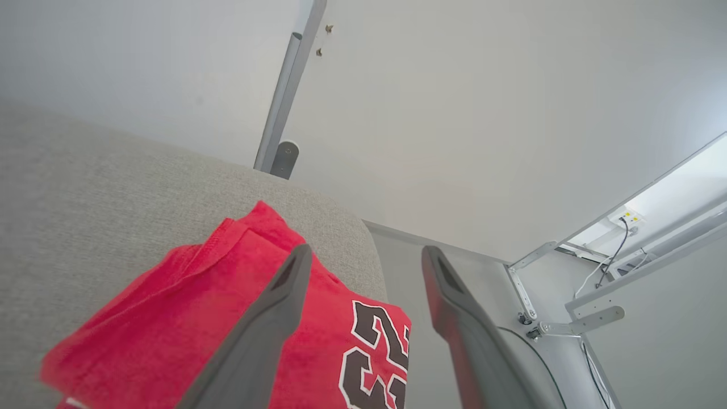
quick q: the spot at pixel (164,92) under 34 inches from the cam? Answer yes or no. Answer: yes
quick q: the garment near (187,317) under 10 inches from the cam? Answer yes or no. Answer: yes
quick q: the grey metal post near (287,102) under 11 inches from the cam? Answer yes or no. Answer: no
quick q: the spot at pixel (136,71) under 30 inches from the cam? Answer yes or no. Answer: yes
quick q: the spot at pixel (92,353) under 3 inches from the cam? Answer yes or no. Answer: no
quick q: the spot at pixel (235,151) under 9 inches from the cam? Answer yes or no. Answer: no
